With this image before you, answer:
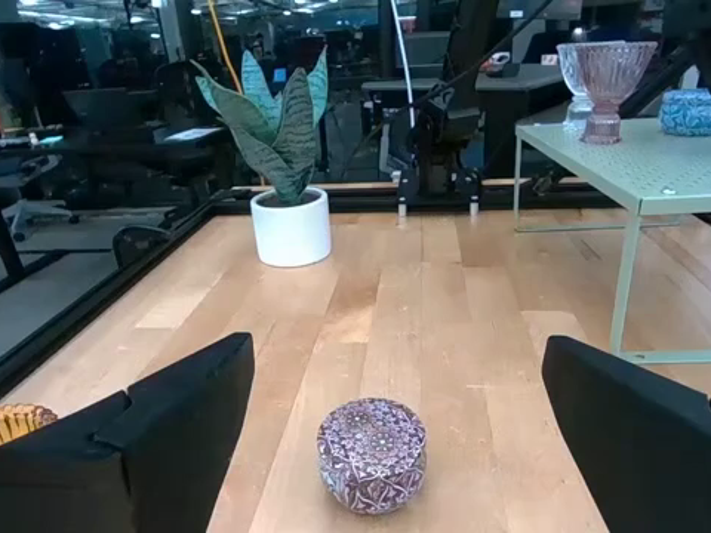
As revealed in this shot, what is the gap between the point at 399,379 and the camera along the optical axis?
379 millimetres

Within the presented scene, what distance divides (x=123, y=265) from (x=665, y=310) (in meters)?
0.631

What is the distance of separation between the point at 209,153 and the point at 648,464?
2316mm

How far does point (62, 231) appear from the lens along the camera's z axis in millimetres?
3450

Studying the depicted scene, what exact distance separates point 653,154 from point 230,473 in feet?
1.436

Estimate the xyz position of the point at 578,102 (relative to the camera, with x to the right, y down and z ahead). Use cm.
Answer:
(26.0, -19.1, 56.0)

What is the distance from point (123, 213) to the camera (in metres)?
3.602

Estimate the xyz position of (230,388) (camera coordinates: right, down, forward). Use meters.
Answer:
(-0.024, 0.024, 0.092)

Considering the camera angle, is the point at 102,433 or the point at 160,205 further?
the point at 160,205

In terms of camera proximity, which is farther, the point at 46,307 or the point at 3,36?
the point at 3,36

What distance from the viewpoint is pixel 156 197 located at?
3522 millimetres

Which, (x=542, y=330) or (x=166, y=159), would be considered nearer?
(x=542, y=330)

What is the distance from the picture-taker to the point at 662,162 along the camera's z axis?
1.336 ft

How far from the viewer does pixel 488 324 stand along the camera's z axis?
0.445 meters

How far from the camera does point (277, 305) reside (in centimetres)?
50.2

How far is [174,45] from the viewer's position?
303.1 cm

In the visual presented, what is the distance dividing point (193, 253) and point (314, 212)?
19.1cm

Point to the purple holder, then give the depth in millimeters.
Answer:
[372, 455], 262 millimeters
